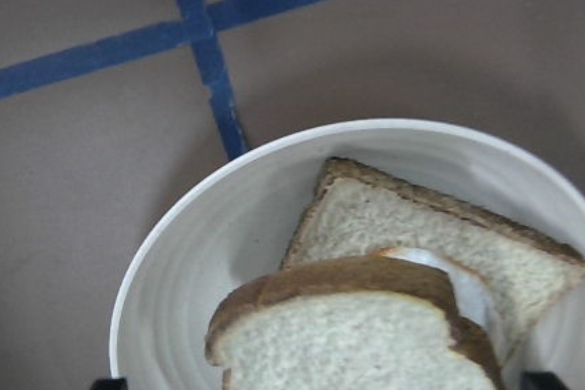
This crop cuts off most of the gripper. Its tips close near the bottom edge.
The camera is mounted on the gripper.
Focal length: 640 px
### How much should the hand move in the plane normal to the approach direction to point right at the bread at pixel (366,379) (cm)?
Move 2.1 cm to the right and 2.5 cm down.

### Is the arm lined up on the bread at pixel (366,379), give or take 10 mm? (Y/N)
N.

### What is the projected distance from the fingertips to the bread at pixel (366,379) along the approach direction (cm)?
5.9 cm along the approach axis.

